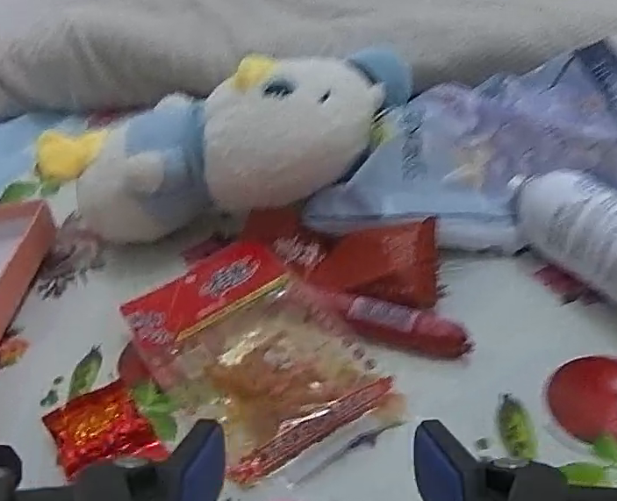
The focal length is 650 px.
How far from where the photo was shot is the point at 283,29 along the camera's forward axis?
2.211ft

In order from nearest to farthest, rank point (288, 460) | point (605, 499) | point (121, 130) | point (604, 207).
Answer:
point (605, 499) < point (288, 460) < point (604, 207) < point (121, 130)

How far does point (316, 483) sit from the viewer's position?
11.78 inches

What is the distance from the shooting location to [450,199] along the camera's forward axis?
43.7cm

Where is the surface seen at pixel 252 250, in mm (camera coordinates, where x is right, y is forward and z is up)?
(-37, 430, 0)

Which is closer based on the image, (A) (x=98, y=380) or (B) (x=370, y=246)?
(A) (x=98, y=380)

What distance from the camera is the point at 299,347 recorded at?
362mm

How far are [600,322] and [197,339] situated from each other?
0.243 m

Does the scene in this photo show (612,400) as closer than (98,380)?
Yes

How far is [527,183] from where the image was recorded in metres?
0.412

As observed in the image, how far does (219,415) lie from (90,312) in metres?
0.156

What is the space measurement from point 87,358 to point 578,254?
313 mm

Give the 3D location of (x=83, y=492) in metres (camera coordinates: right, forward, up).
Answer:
(-0.031, 0.082, -0.033)

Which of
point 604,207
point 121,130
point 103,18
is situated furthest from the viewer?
point 103,18

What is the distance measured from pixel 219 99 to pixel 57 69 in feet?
1.263

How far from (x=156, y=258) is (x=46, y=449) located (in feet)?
0.607

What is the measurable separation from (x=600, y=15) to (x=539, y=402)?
0.434m

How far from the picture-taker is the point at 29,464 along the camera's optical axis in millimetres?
329

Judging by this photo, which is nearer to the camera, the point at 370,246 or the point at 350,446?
the point at 350,446

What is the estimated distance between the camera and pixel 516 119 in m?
0.430

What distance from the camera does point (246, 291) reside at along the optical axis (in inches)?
15.94

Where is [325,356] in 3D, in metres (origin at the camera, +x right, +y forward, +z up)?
(0.009, 0.354, -0.058)

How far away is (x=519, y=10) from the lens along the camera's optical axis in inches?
23.85
